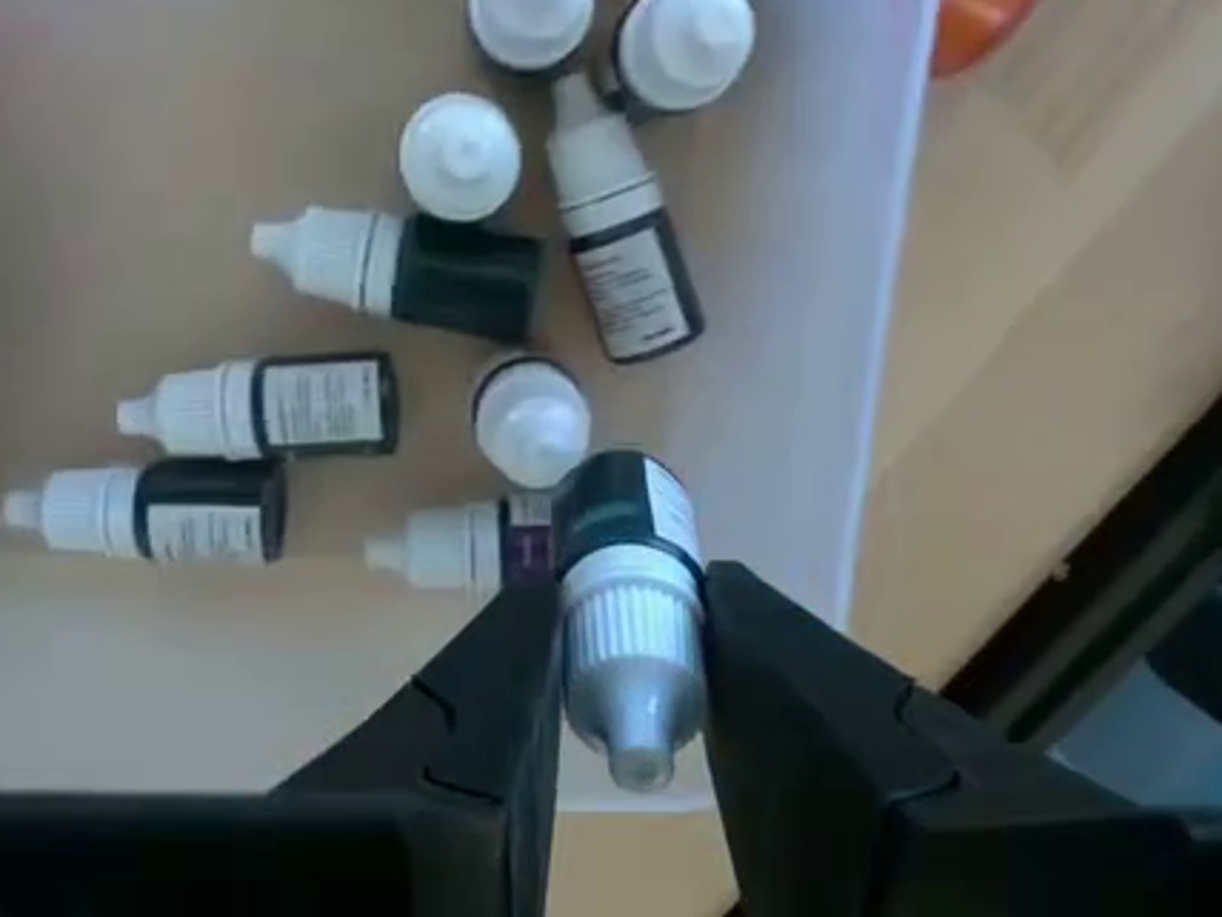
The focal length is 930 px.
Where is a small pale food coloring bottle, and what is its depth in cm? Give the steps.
Pixel: (281, 407)
Opposite edges: (117, 413), (397, 401)
Span in the image = sqrt((397 - 117)**2 + (413 - 401)**2) = 280 px
Physical span ~ 5.0 cm
Depth = focal length * physical span / span in the image = 930 * 5.0 / 280 = 16.6 cm
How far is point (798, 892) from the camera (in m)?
0.071
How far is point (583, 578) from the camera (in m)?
0.101
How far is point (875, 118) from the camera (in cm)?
17.0
